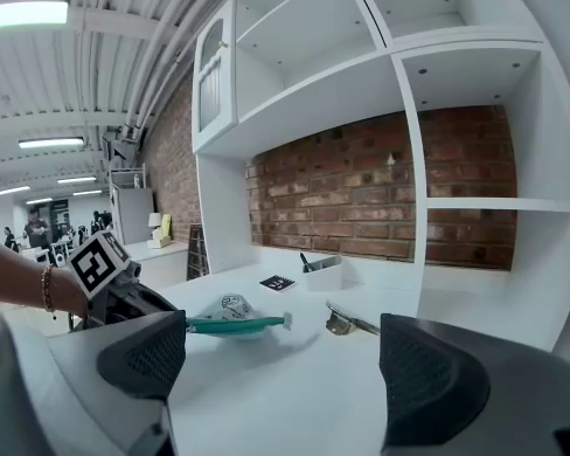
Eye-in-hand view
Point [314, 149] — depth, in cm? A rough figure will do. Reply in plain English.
66 centimeters from the camera.
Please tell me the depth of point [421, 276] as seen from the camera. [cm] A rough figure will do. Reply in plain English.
That's 23 centimeters.
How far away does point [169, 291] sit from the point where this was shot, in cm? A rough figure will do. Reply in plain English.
The depth is 55 centimeters.
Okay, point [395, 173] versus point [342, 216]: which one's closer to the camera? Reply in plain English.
It looks like point [395, 173] is nearer.
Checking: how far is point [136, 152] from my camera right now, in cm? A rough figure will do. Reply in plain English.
The camera is 290 centimeters from point [136, 152].
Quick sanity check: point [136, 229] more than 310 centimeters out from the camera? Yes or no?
No.
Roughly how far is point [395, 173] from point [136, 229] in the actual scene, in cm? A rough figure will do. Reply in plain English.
Around 290 centimeters, point to point.
